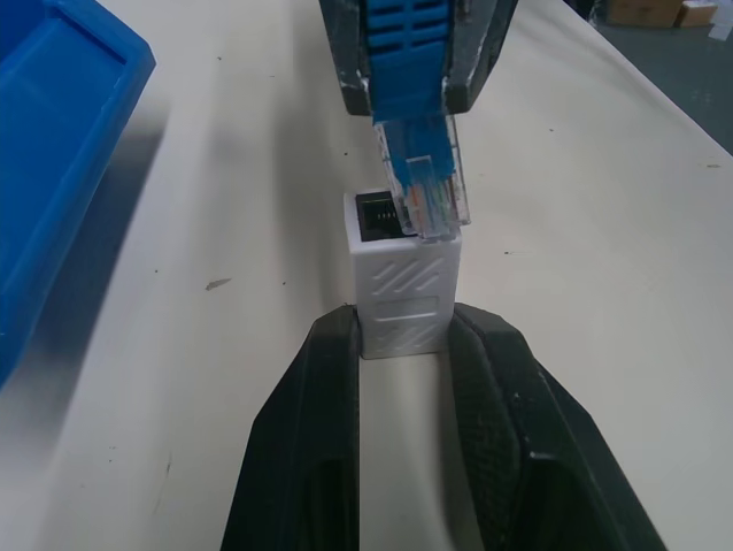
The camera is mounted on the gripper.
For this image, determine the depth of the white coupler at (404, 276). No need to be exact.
Roughly 8 cm.
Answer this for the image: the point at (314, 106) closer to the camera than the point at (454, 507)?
No.
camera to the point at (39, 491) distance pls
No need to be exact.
Roughly 9 cm.
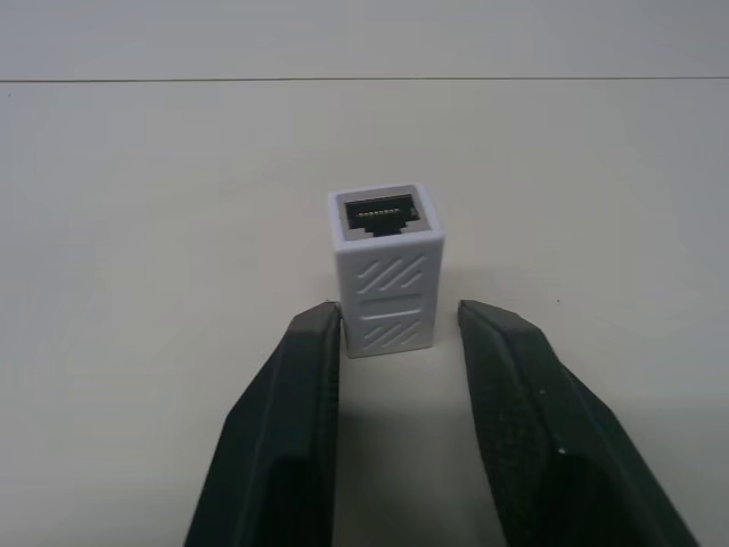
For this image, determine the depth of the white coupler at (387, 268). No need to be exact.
Roughly 9 cm.
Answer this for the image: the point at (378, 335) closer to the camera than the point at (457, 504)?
No.
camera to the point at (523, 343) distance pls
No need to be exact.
Roughly 8 cm.
